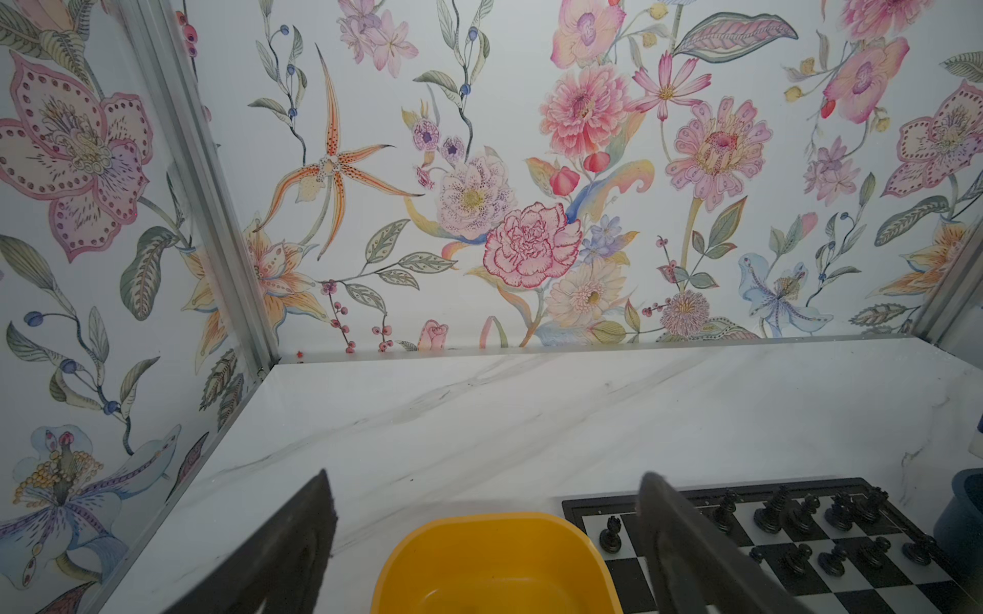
Could you work out how the small black pawn at (x=609, y=540) must move to reach the yellow tray at (x=516, y=564), in terms of the camera's left/right, up/down and forward/back?
a) 8 cm right, 1 cm down and 1 cm back
b) 8 cm left, 1 cm down and 1 cm back
b)
Is the tiny black pawn at (x=837, y=514) left or right of the fingertips from this viewpoint?
a) left
b) right
b)
To move toward the tiny black pawn at (x=837, y=514), should the gripper go up or down in the image?
a) down
b) up
a)
